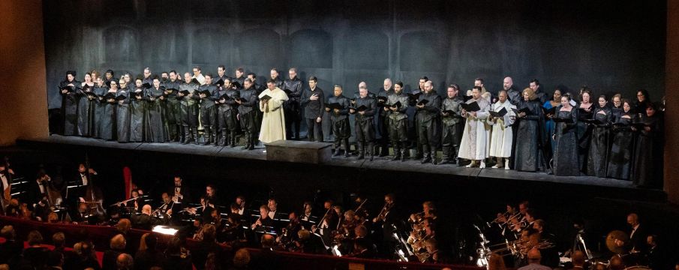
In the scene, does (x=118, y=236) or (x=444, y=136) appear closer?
(x=118, y=236)

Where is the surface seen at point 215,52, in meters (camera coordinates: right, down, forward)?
(-2.81, -1.88, 18.84)

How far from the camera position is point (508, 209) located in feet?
38.6

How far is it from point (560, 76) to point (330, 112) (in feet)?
14.1

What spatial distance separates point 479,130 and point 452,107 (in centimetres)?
63

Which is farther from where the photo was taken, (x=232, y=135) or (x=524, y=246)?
(x=232, y=135)

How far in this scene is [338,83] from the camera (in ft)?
57.5

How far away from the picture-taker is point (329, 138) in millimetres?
16531

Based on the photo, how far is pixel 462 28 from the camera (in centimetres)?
1619

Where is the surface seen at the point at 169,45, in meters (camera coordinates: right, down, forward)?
(-3.96, -2.09, 19.34)

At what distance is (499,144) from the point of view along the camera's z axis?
14016mm

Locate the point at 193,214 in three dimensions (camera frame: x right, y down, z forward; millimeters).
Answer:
(-2351, 1291, 13391)

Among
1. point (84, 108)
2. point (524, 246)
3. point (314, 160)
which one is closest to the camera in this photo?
point (524, 246)

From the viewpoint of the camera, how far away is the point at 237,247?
8.78 metres

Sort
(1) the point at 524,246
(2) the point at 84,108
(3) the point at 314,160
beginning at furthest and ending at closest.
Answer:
(2) the point at 84,108 > (3) the point at 314,160 > (1) the point at 524,246

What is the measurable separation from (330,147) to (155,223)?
3.79 metres

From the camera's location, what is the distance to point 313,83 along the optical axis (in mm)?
15711

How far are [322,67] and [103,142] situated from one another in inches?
192

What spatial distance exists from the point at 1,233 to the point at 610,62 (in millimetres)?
10611

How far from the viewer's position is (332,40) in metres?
17.5

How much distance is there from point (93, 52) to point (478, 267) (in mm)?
14666

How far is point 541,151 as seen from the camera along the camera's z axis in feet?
45.2

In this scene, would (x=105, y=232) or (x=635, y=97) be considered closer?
(x=105, y=232)
